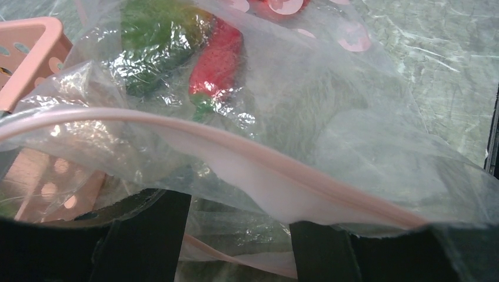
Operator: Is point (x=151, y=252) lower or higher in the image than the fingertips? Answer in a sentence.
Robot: In the image, point (x=151, y=252) appears lower than the fingertips.
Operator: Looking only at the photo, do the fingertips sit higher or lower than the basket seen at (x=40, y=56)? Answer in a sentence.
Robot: In the photo, the fingertips appear lower than the basket seen at (x=40, y=56).
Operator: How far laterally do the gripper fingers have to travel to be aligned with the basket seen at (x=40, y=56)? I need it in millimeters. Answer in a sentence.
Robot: I need to move sideways to line up with the basket seen at (x=40, y=56), and the move is 92mm left.
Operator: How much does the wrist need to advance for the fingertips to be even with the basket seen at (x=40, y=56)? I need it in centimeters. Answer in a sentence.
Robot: The gripper's remaining advance to be level with the basket seen at (x=40, y=56) is 2.4cm.
